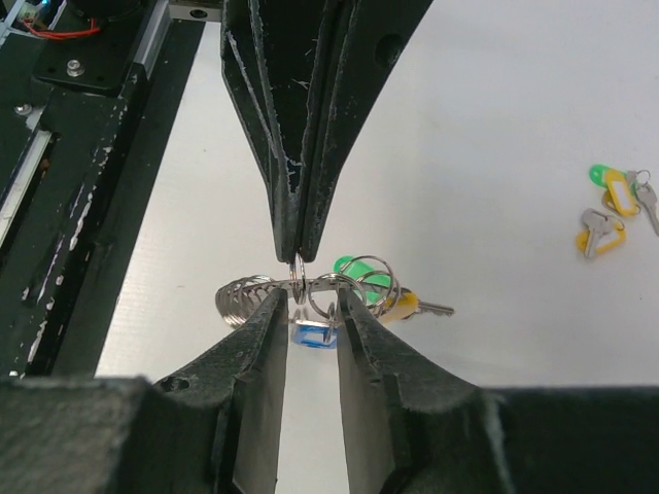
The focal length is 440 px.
The approach depth from the fingertips to the spare keys seen at (618,195) is about 20.4 cm.
The side-to-side move that centers the gripper on the spare keys seen at (618,195) is 27.6 cm right.
